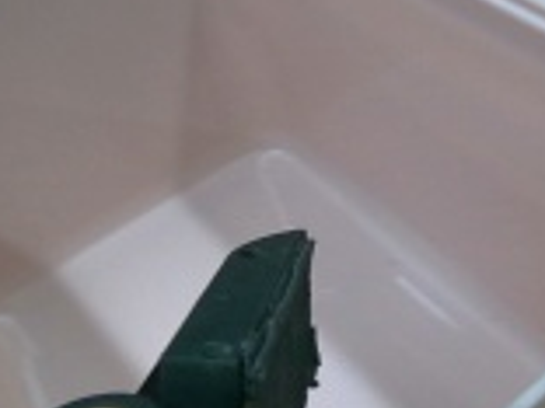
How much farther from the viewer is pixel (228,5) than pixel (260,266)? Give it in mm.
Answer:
approx. 201 mm
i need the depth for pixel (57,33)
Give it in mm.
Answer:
approx. 271 mm
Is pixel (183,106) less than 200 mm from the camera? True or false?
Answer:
false
